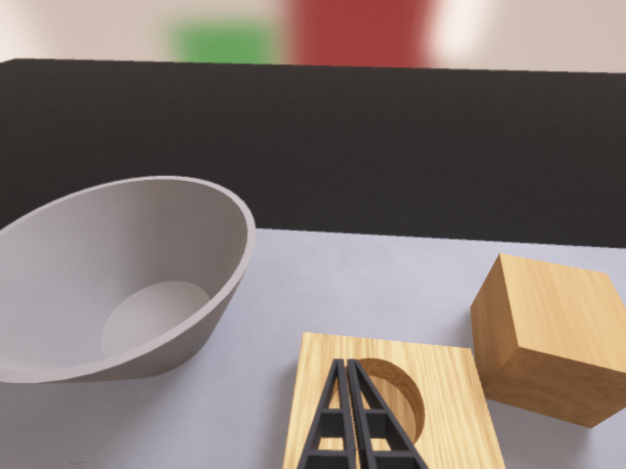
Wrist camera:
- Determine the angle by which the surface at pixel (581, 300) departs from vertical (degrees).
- 90 deg
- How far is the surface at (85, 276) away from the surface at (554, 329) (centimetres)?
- 26 cm
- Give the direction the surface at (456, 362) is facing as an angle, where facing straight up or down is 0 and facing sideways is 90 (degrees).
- 0 deg
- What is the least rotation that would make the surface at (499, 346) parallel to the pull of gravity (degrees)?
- 0 deg
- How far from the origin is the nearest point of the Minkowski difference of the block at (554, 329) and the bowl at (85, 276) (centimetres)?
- 12 cm
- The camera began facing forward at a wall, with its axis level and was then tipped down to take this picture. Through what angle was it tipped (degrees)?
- 41 deg
